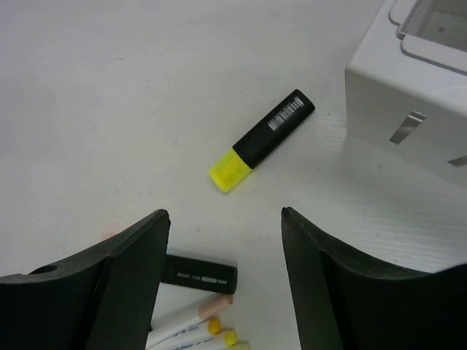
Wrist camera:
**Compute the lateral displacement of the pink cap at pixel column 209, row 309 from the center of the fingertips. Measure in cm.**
1.7 cm left.

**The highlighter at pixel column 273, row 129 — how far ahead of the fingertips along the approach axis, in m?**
0.099 m.

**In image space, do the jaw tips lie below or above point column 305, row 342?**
Above.

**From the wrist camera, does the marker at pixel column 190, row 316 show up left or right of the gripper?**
Left.

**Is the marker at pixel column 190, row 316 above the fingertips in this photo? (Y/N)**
N.

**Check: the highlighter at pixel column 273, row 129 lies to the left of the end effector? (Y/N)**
N.

